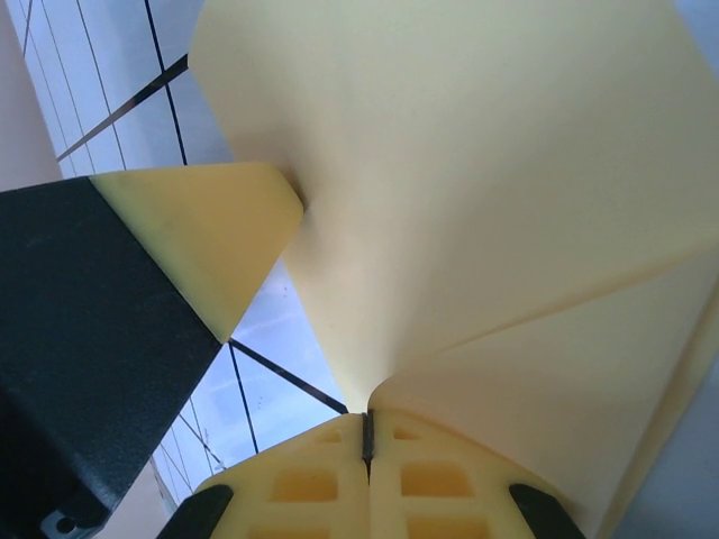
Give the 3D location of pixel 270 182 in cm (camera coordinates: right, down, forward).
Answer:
(-1.9, -2.0, 9.6)

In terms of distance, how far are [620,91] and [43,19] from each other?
38.1 centimetres

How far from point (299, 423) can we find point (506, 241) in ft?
0.355

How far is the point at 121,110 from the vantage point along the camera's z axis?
0.210 m

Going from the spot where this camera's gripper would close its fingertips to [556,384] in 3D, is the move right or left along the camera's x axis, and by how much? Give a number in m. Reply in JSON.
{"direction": "right", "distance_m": 0.027}

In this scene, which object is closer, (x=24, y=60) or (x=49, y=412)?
(x=49, y=412)

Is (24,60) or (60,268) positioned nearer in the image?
(60,268)

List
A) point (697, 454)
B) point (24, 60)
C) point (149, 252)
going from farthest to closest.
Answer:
point (24, 60)
point (149, 252)
point (697, 454)

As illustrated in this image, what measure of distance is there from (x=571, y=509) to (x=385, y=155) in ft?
0.217

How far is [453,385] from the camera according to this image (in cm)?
8.3

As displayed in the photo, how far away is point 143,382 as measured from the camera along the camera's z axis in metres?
0.074

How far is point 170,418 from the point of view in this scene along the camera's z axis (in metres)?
0.076

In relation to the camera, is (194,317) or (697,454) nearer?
(697,454)

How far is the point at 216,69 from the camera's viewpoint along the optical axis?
0.121 metres

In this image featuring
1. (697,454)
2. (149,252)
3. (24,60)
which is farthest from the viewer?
(24,60)

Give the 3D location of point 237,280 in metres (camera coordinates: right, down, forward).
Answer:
(-0.022, 0.001, 0.081)

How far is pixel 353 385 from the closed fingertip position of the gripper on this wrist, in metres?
0.021

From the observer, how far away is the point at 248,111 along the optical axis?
0.114 meters

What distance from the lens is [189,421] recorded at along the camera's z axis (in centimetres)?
30.2

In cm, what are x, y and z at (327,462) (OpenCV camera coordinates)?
(-0.5, 3.0, 7.0)

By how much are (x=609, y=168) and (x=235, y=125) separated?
99mm

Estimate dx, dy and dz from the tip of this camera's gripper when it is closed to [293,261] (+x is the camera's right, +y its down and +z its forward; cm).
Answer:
(-1.9, -3.8, 2.5)

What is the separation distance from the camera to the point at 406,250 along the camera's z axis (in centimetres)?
8.3

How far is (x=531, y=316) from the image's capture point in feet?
0.215

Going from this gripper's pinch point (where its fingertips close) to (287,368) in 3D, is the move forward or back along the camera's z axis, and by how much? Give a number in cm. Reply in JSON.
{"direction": "forward", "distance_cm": 5.0}

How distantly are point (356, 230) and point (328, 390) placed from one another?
0.053 metres
